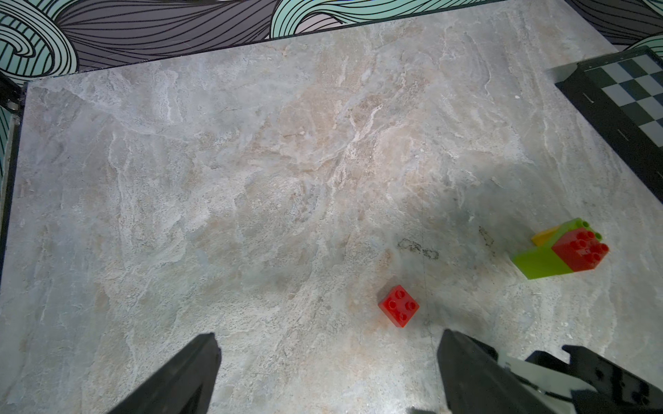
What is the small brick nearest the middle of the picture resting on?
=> It is resting on the marbled surface.
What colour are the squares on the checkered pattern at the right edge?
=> Light grey and dark green-grey
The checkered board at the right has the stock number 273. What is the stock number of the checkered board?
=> The checkered board's stock number is 273.
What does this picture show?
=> A view from above of a marbled surface with a few toy bricks on it, a checkered board at the right edge and dark gripper fingers at the bottom.
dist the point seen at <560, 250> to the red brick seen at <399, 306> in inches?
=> 7.3 in
